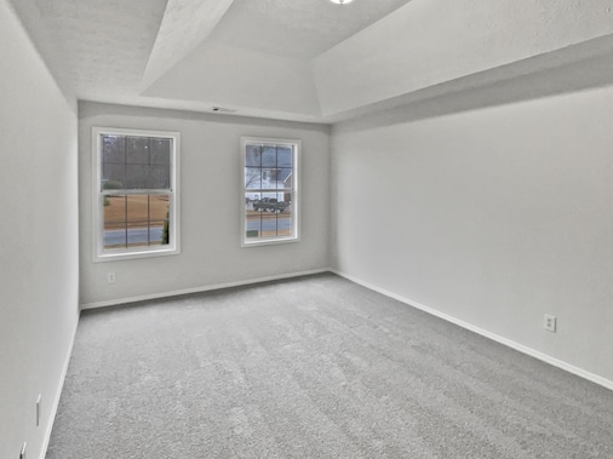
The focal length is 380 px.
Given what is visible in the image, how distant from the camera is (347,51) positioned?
375 cm

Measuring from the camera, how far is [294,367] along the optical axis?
9.67 feet

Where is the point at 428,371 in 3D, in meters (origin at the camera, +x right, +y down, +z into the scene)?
(0.93, 1.08, 2.90)

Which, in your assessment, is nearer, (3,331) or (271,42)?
(3,331)

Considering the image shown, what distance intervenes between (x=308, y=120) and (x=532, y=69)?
9.58ft

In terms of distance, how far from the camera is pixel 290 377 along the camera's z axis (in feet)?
9.20

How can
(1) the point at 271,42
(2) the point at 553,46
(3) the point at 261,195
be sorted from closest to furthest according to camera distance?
(2) the point at 553,46 < (1) the point at 271,42 < (3) the point at 261,195

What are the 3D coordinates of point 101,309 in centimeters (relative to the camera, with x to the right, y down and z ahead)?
(-228, 88, 422)

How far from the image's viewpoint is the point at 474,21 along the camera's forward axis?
264 cm

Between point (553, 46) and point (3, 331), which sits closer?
point (3, 331)

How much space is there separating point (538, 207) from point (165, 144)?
4.04 meters

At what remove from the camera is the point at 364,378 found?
278cm

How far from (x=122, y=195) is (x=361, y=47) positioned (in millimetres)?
3060

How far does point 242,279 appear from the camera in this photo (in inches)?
206

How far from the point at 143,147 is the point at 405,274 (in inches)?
137

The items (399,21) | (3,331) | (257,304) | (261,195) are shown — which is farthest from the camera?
(261,195)

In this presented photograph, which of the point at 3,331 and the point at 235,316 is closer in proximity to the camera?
the point at 3,331

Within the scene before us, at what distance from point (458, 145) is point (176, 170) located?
126 inches

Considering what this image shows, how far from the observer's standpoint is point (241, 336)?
3540mm

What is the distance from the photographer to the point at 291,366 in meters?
2.97

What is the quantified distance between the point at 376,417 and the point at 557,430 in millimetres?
1038

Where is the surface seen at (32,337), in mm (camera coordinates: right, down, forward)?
(-1259, 494, 1753)

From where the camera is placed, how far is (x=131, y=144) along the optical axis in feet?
14.6
